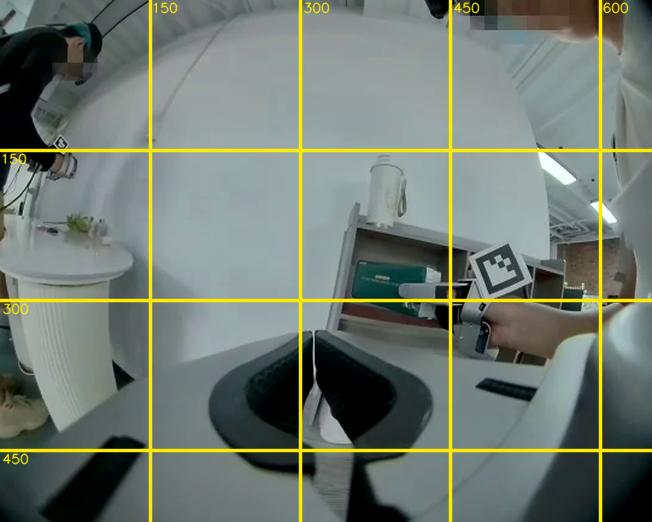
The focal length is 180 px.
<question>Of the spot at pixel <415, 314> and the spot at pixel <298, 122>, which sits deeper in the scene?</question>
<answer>the spot at pixel <298, 122></answer>
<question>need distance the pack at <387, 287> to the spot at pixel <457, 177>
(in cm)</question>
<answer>~54.2 cm</answer>
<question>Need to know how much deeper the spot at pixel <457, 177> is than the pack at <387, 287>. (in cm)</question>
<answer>Looks like 22.1 cm.</answer>
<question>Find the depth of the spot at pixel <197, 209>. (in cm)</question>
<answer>Roughly 54.6 cm from the viewpoint.</answer>
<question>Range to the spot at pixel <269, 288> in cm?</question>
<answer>The camera is 54.9 cm from the spot at pixel <269, 288>.</answer>
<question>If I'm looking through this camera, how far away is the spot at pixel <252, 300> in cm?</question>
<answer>54.7 cm.</answer>
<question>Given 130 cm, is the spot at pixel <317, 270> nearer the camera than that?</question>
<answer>yep</answer>
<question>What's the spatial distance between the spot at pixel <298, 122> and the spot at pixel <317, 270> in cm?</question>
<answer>Around 53.7 cm, point to point.</answer>
